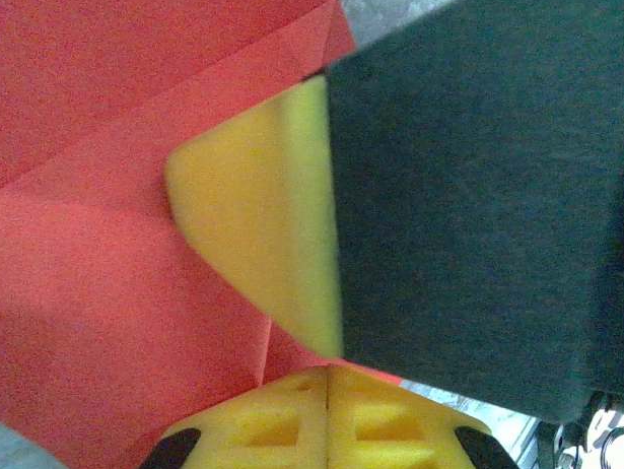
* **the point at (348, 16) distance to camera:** 9.2 centimeters
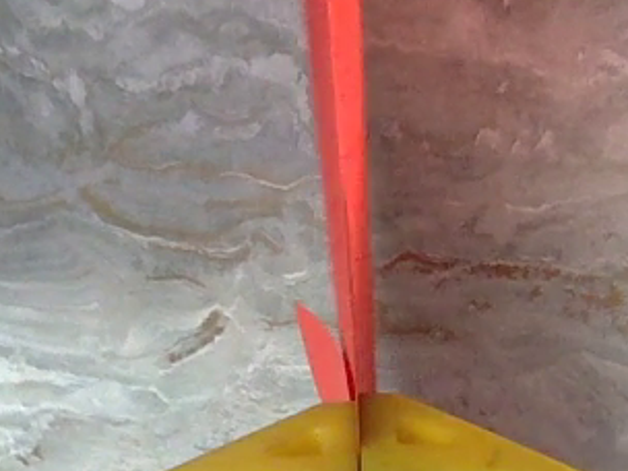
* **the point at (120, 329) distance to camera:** 22.5 centimeters
